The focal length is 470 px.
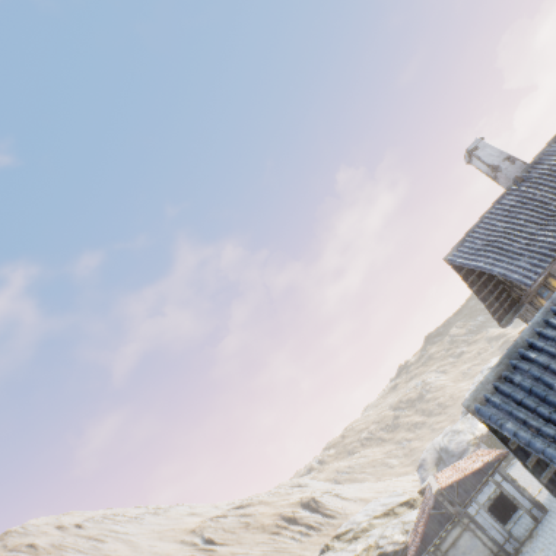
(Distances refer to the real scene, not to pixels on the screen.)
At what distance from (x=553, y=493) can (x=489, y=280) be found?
39.4 ft

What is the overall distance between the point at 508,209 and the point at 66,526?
92.5 metres

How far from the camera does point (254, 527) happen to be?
226ft

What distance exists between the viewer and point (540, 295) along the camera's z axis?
51.3 ft

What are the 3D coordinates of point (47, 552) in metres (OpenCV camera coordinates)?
(-33.69, 40.74, 75.82)

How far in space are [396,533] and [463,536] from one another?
1363 centimetres

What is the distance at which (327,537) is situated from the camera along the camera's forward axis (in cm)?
5947

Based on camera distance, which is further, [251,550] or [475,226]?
[251,550]

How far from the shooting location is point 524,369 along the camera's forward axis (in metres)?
5.62

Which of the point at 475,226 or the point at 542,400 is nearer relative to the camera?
the point at 542,400

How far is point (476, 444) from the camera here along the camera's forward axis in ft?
136

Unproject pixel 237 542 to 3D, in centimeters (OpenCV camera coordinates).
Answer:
(-501, 3605, 6662)

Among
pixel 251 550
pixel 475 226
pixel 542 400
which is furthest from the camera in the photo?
pixel 251 550

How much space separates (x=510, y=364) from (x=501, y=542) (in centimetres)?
2231

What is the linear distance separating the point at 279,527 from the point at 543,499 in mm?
48882

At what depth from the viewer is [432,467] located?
4592 centimetres

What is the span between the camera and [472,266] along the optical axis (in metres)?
15.5

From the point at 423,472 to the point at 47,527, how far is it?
70486 mm

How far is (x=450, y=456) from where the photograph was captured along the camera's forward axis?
44.0m

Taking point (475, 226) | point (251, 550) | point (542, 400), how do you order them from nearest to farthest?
point (542, 400) → point (475, 226) → point (251, 550)

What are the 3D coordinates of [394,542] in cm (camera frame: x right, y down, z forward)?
(882, 1926, 3426)

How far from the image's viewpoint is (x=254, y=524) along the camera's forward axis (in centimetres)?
6981
